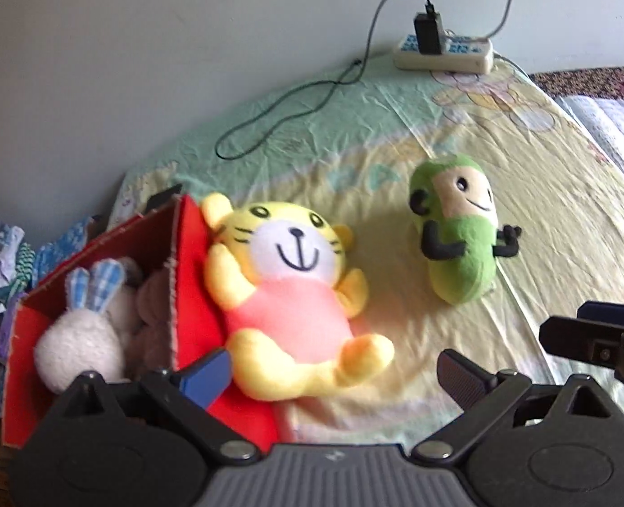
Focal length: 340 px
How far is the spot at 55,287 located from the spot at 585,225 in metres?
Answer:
0.571 metres.
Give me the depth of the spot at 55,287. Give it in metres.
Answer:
0.297 metres.
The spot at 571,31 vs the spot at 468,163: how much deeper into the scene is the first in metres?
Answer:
0.218 metres.
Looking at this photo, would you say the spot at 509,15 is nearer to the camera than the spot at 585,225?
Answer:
No.
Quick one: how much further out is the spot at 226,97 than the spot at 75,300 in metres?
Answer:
0.337 metres.
